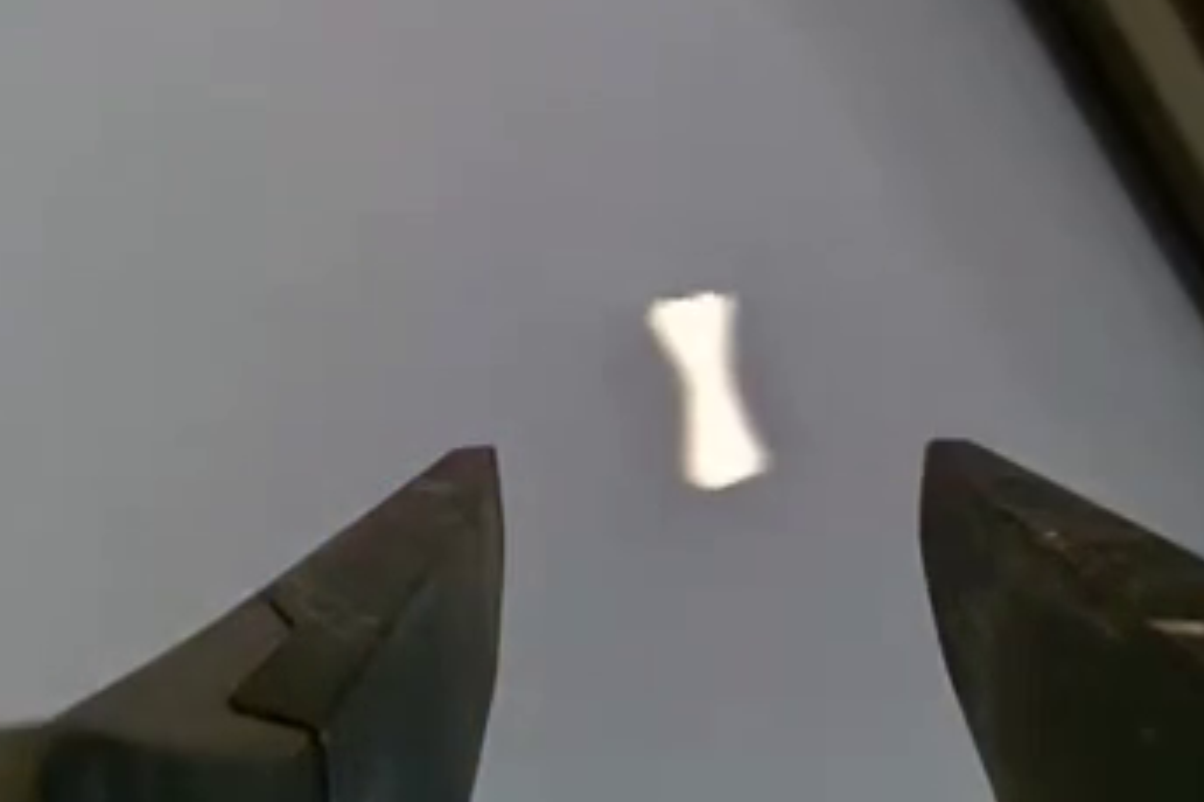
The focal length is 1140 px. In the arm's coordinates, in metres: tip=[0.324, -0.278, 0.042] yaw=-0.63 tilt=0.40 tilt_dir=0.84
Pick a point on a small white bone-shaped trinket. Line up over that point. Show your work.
Small white bone-shaped trinket: pixel (701, 393)
Going straight down, the gripper lands at: (658, 473)
Error right in the image ≈ 0.005 m
Error up in the image ≈ 0.011 m
Image right, in the arm's axes = (cos(yaw), sin(yaw)) = (cos(-0.63), sin(-0.63)) = (0.808, -0.589)
Image up, in the arm's axes = (-sin(yaw), cos(yaw)) = (0.589, 0.808)
Move = error right × image right + error up × image up = 0.005 × (0.808, -0.589) + 0.011 × (0.589, 0.808) = (0.011, 0.006) m
New position = tip + move = (0.324, -0.278) + (0.011, 0.006) = (0.335, -0.272) m
Distance to move = √(0.011² + 0.006²) = 0.013 m
Lined up to begin with (within 0.02 m)? 0.013 < 0.02, so yes
